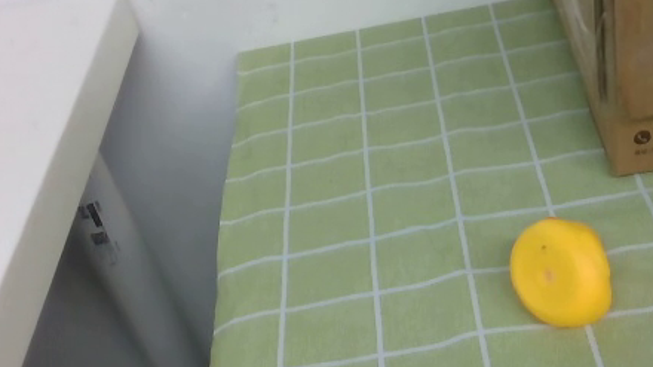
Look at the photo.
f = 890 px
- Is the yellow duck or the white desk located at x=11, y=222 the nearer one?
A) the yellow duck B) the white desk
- A
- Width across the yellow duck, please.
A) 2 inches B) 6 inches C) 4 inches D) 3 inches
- A
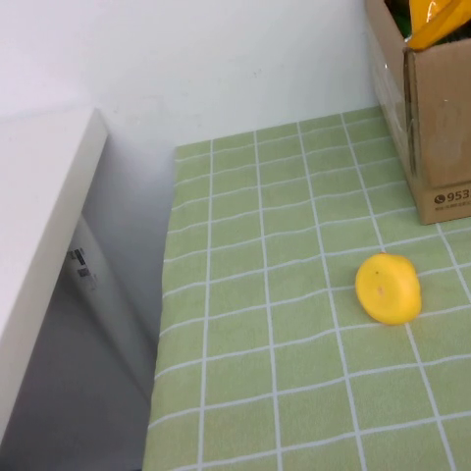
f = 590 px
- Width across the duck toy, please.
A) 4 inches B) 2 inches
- B
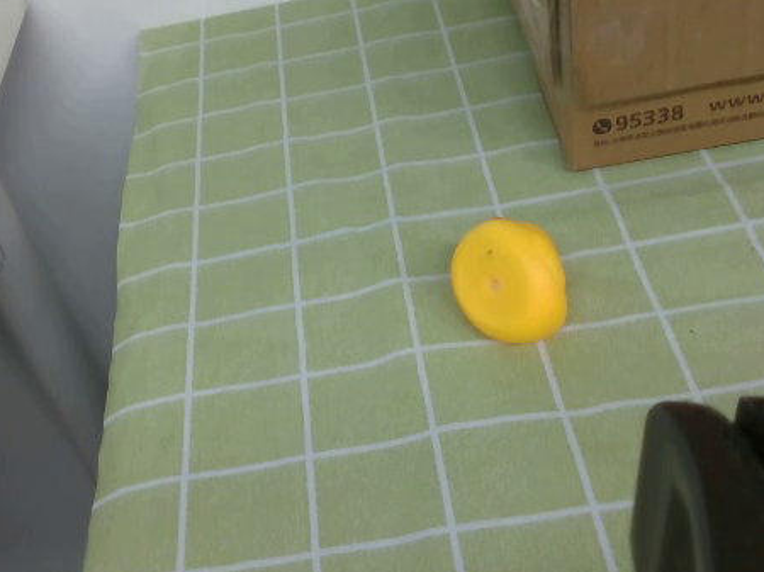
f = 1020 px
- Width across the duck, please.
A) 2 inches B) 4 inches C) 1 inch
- A
